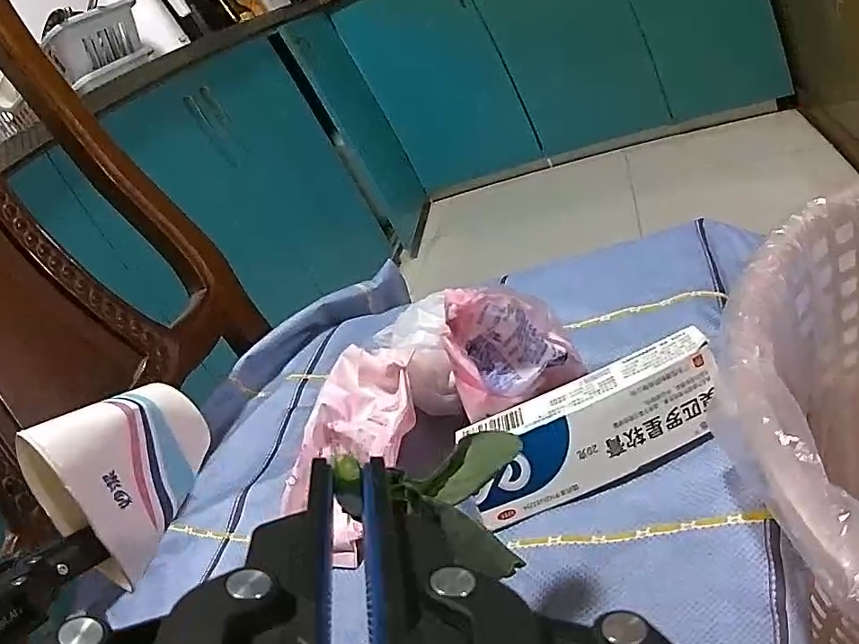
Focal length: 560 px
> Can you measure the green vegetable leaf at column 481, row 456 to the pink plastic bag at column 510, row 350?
I'd say 0.133 meters.
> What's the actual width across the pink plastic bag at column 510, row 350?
Somewhere near 0.058 meters.
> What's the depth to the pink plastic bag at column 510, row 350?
Roughly 0.266 meters from the viewpoint.
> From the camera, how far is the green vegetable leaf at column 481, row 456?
Maybe 0.142 meters.
